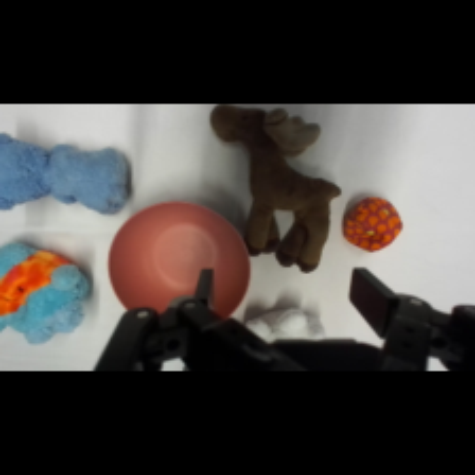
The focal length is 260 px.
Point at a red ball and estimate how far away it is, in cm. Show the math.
Location: (372, 223)
Edge pixels: (352, 243), (390, 204)
Size in pixels = √((390 − 352)² + (243 − 204)²) = 54 px
True size ≈ 6.7 cm
Distance from the camera = focal length × true size ÷ size in pixels = 260 × 6.7 ÷ 54 = 32.3 cm
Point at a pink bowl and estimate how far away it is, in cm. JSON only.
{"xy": [181, 259], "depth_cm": 37.3}
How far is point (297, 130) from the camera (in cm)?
27.8
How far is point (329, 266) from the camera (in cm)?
38.2
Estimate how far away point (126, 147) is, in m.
0.333
